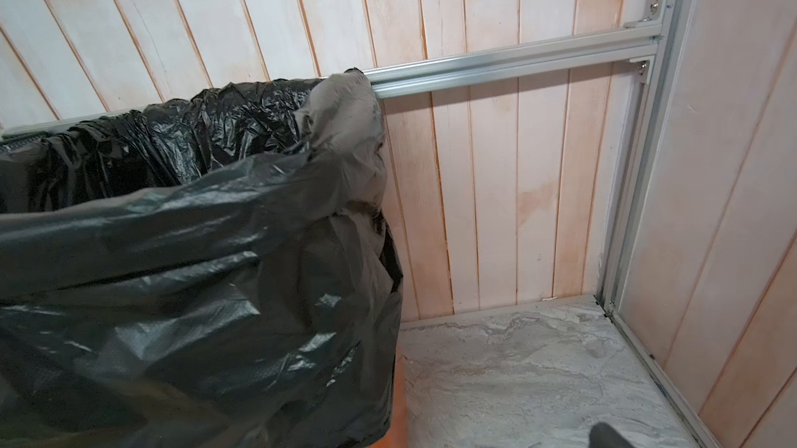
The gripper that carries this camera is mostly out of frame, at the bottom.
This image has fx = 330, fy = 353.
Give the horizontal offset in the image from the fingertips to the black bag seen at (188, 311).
11.0 cm left
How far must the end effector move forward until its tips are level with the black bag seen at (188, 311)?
6.8 cm
